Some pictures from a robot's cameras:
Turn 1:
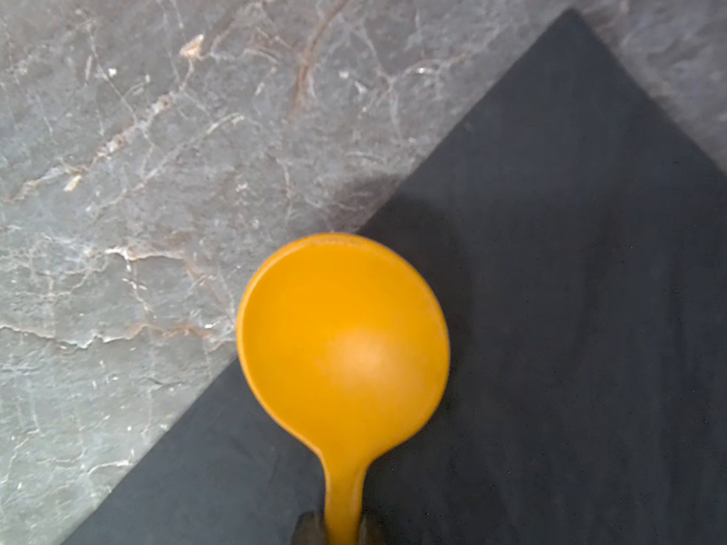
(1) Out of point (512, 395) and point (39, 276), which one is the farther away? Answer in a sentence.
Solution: Point (39, 276) is farther.
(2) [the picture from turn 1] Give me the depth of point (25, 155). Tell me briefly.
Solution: Roughly 11.9 cm from the viewpoint.
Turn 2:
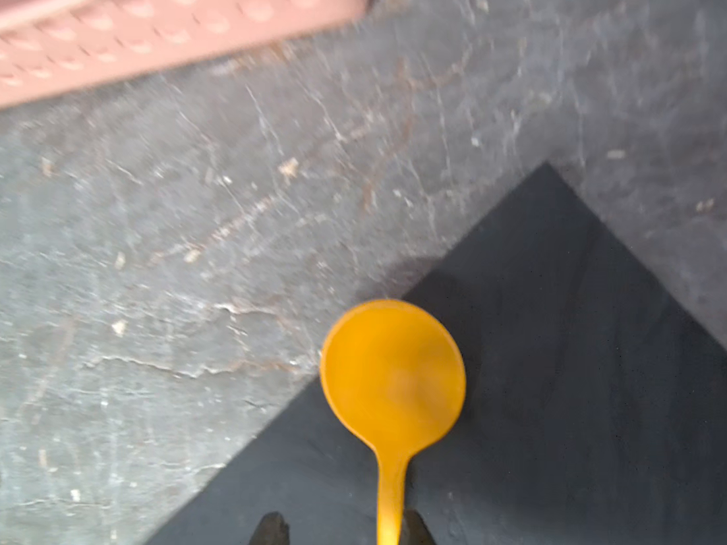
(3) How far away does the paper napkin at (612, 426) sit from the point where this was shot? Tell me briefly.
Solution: 12.0 cm or so.
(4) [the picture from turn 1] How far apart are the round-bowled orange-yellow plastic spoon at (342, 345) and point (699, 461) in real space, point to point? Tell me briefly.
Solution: Roughly 6.6 cm in a straight line.
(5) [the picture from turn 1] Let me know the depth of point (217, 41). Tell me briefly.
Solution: Close to 10.3 cm.
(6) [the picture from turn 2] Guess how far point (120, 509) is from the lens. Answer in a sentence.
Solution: Point (120, 509) sits about 16.5 cm away.
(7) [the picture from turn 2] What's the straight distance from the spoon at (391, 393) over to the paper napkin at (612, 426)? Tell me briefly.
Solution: Straight line: 5.9 cm.
